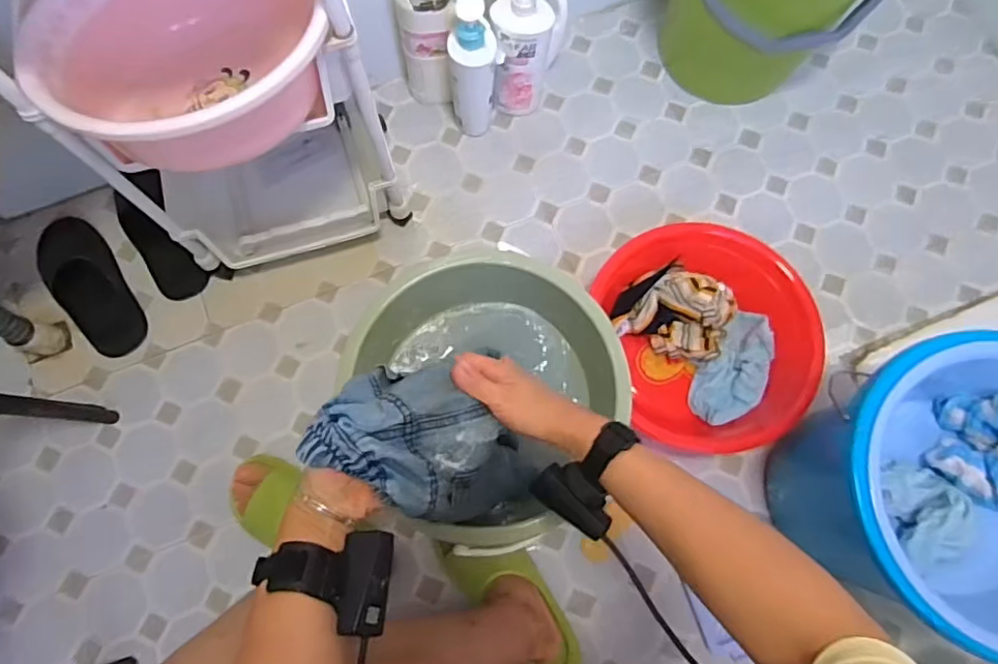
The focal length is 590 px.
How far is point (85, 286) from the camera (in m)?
0.923
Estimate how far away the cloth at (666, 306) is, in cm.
90.3
